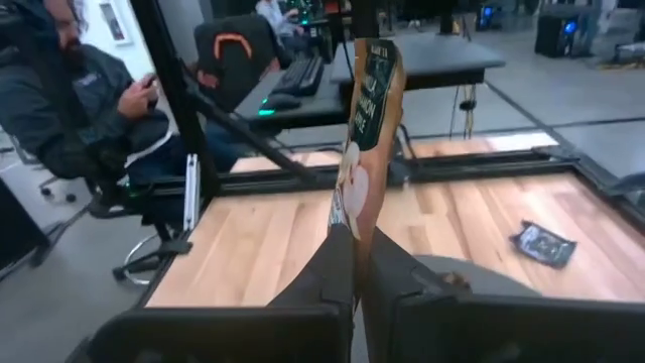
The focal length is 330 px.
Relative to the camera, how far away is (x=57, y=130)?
1.042 metres

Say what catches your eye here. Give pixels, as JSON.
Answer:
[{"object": "orange-and-teal sachet", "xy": [365, 121]}, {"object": "seated person", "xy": [86, 105]}]

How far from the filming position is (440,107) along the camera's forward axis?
3.218 m

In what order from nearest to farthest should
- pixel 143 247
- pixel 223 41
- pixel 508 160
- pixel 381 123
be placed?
pixel 381 123 → pixel 508 160 → pixel 143 247 → pixel 223 41

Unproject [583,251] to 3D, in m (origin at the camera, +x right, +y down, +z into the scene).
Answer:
(0.371, 0.095, 0.455)

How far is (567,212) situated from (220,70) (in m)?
2.065

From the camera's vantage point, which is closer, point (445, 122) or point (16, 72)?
point (16, 72)

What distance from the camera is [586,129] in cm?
252.1

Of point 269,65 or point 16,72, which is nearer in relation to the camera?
point 16,72

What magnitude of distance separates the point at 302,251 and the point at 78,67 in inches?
47.99

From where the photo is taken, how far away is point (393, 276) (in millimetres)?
69

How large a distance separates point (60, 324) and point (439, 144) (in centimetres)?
183.5

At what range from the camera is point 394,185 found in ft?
2.170

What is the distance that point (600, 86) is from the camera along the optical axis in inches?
126.34

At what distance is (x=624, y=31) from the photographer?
3.804 metres

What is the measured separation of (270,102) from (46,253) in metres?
2.003

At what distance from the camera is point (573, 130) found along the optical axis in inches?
99.67

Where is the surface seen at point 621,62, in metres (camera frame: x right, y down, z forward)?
(3.436, -1.387, 3.688)
